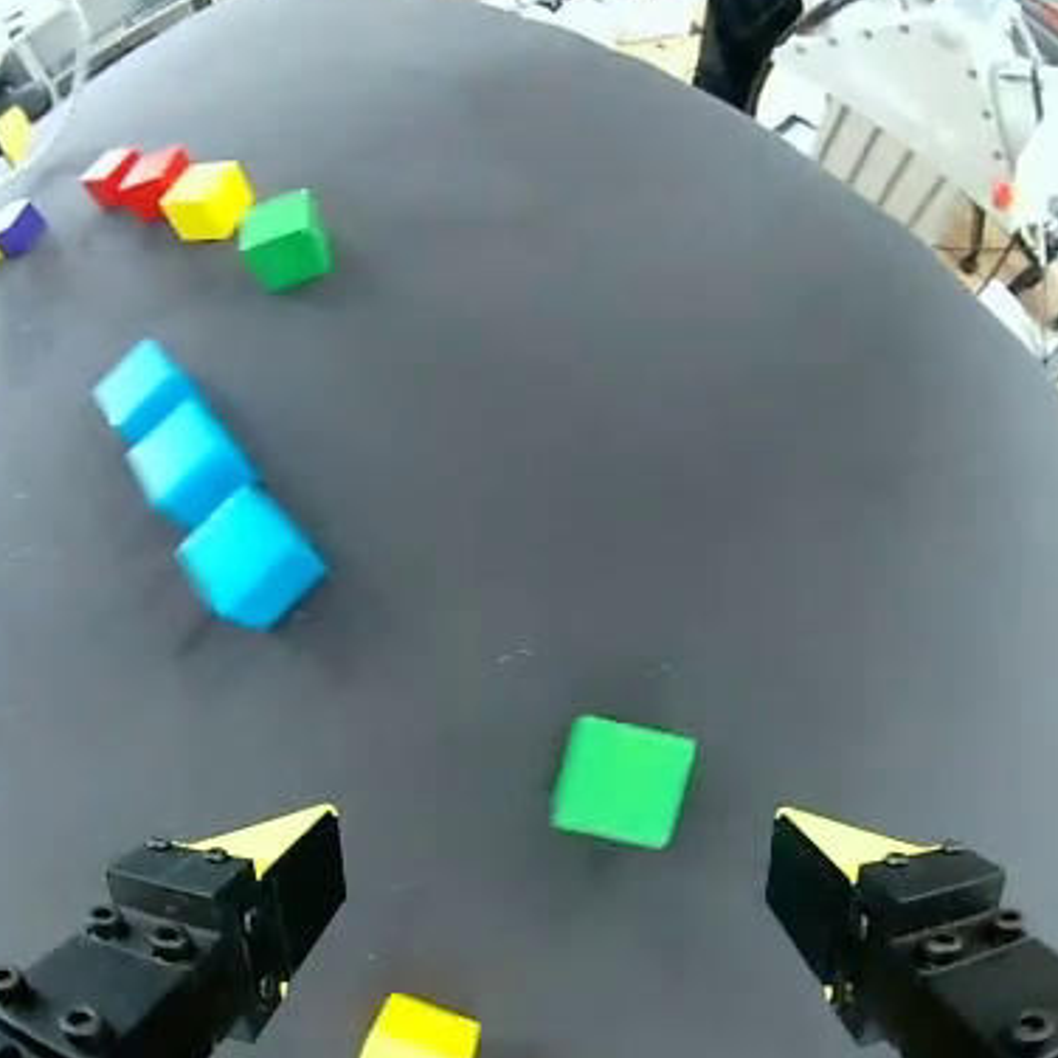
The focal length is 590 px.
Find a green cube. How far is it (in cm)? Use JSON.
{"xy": [628, 780], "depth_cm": 15.2}
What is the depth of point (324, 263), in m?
0.212
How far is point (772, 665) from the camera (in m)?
0.188
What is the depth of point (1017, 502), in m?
0.204
